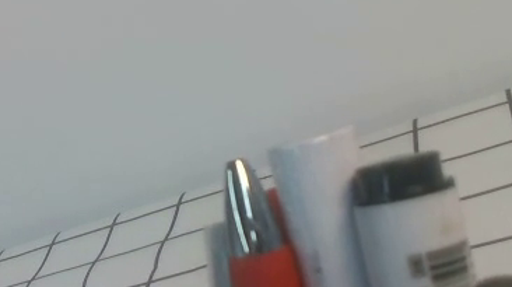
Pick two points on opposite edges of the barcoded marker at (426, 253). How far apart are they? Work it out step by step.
True size ≈ 1.5 cm
Edge pixels: (363, 268), (467, 245)
Size in the image = sqrt((467 - 363)^2 + (268 - 245)^2) = 107 px
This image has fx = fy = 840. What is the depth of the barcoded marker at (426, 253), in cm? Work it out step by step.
Distance from the camera = focal length * true size / size in the image = 840 * 1.5 / 107 = 11.8 cm
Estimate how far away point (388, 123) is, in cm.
51.3
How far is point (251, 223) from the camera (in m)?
0.140
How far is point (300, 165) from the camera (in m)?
0.133
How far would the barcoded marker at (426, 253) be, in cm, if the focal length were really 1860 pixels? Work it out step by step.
Distance from the camera = focal length * true size / size in the image = 1860 * 1.5 / 107 = 26.1 cm
